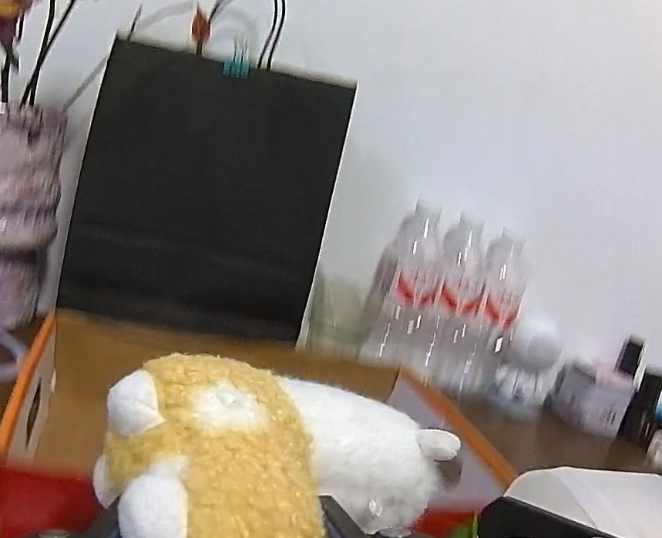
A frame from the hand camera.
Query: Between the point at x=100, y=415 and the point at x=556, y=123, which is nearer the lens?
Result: the point at x=100, y=415
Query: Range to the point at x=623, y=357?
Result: 85.7 centimeters
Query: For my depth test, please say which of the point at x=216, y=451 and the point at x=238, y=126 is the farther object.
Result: the point at x=238, y=126
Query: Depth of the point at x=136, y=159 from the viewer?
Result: 54.4 centimeters
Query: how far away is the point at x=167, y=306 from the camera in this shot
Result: 57.6 centimeters
